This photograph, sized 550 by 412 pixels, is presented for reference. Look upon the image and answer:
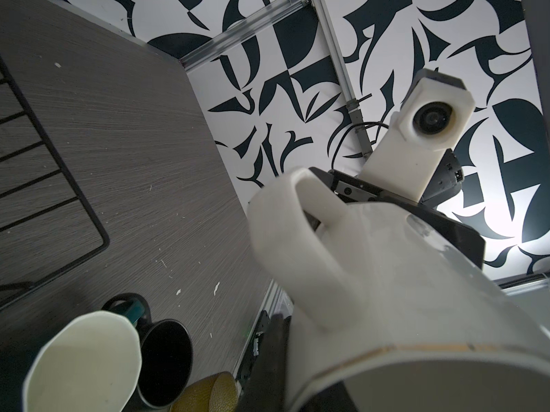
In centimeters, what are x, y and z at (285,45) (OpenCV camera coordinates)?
(3.5, -48.8, 72.6)

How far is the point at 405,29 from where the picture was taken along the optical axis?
25.78 inches

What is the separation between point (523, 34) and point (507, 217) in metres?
0.51

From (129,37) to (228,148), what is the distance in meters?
0.37

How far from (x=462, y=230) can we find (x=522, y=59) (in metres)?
0.87

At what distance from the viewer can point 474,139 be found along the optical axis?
26.72 inches

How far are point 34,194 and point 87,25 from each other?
13.63 inches

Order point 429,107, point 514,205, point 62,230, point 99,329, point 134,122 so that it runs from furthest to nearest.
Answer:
point 514,205, point 134,122, point 62,230, point 99,329, point 429,107

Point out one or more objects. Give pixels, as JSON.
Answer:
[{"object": "cream faceted mug", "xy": [364, 285]}]

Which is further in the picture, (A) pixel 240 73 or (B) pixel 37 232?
(A) pixel 240 73

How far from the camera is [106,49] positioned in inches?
18.61

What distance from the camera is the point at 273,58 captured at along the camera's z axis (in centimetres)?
74.1

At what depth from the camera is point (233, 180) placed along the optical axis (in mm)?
863

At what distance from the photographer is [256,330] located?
633 mm

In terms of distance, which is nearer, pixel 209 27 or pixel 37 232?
pixel 37 232

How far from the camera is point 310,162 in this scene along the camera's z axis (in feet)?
2.61

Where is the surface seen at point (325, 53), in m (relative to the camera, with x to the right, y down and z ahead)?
(0.163, -0.457, 0.710)

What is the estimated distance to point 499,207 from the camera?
70.7 centimetres
